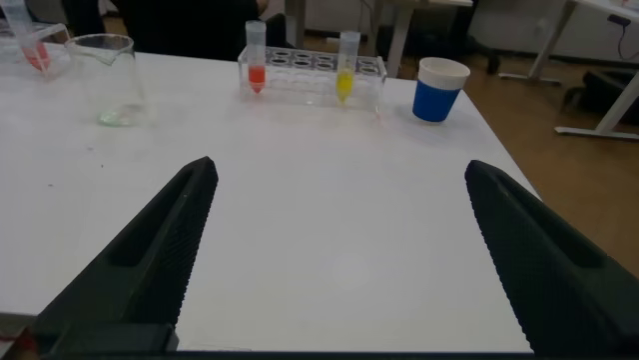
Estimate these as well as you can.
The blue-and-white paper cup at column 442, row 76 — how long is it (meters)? 0.101 meters.
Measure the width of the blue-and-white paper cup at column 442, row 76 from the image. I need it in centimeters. 6.2 centimeters.
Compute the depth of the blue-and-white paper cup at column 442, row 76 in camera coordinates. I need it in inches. 19.0 inches.
